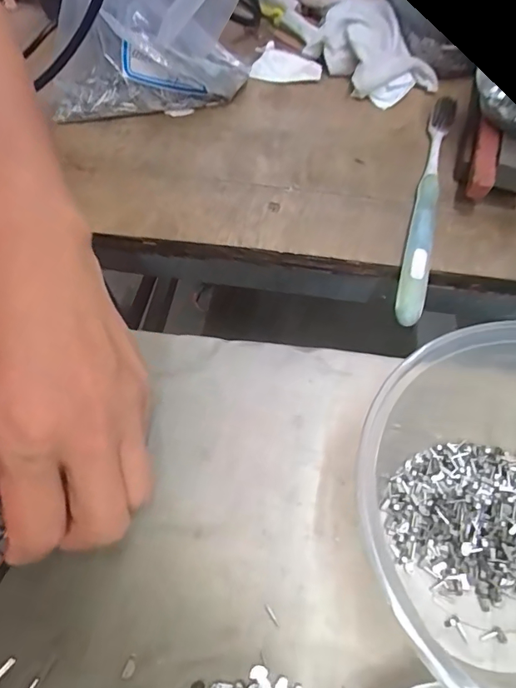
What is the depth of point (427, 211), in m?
0.27
